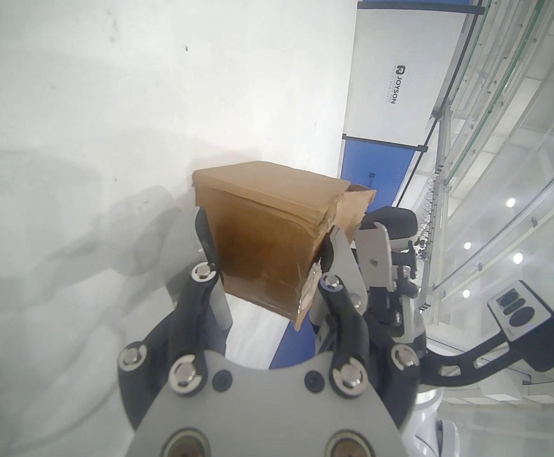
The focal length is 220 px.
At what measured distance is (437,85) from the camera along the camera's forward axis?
2.27 meters

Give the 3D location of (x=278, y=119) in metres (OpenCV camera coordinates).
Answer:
(0.001, -0.101, 0.201)

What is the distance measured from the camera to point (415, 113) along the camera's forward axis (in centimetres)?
257.5

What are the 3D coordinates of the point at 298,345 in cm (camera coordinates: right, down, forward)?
(6.5, 36.0, 66.0)

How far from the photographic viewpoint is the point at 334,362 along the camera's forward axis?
0.207ft

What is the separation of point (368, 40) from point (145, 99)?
3097mm

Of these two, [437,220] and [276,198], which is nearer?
[276,198]

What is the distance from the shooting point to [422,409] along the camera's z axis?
17.9 cm

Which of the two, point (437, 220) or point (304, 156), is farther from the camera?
point (437, 220)

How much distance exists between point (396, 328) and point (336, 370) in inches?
5.74

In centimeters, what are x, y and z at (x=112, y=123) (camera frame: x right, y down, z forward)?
(-6.4, -4.0, 7.9)

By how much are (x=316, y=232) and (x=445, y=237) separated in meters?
6.89

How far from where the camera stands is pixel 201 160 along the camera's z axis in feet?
0.42

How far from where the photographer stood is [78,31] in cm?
6.0

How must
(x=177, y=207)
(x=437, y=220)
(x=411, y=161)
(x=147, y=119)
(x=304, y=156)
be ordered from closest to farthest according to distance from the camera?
(x=147, y=119) < (x=177, y=207) < (x=304, y=156) < (x=411, y=161) < (x=437, y=220)

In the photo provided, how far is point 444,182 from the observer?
5.01m

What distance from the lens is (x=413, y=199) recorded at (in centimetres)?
532.4

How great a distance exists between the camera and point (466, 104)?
12.672 feet

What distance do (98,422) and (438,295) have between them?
731.2 cm

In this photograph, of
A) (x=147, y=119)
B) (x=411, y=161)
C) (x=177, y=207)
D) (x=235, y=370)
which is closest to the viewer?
(x=235, y=370)

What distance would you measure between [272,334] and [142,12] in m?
0.51

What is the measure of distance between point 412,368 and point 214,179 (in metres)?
0.12
